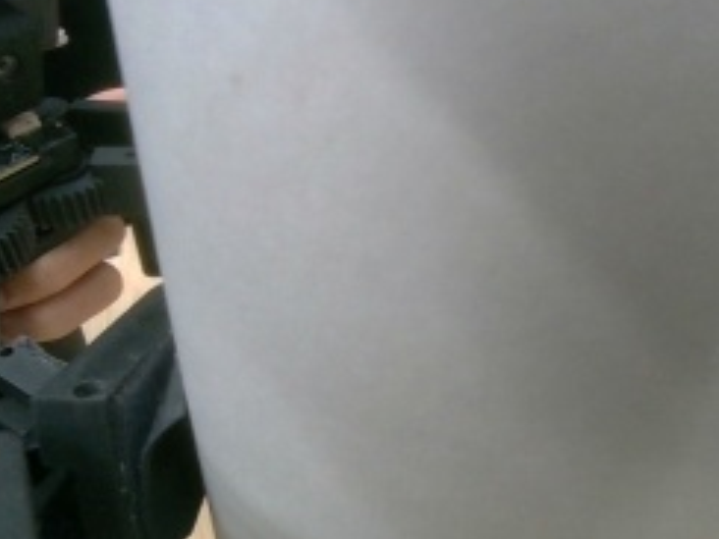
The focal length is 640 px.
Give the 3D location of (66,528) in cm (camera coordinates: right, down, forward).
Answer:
(-3.0, 2.6, 6.8)

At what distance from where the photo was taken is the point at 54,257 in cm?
20.9

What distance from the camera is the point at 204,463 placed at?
0.069 meters

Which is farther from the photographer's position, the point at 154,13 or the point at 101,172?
the point at 101,172

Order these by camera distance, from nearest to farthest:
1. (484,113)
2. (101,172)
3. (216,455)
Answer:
(484,113)
(216,455)
(101,172)

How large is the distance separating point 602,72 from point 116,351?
62 mm

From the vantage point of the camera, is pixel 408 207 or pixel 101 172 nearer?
pixel 408 207

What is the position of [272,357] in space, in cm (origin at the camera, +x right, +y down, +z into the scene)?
(-0.7, 0.7, 5.2)

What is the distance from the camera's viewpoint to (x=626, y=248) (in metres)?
0.040

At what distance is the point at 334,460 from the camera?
0.054 m

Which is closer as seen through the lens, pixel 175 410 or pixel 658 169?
pixel 658 169

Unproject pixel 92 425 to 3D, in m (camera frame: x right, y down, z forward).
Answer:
(-0.026, 0.015, 0.066)

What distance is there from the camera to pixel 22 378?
5.72 inches

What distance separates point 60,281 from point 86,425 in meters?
0.162

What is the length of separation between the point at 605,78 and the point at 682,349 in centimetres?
2.1

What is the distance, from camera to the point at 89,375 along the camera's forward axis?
0.231ft

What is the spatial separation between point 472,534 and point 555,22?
0.041 m

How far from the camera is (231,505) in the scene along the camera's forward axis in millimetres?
66

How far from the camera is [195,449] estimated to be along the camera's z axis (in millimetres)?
76

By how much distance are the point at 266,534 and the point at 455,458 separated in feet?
0.080

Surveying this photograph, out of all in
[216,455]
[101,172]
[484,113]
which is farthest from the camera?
[101,172]

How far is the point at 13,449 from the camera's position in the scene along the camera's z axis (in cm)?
6.4

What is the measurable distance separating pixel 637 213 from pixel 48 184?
19.4 cm
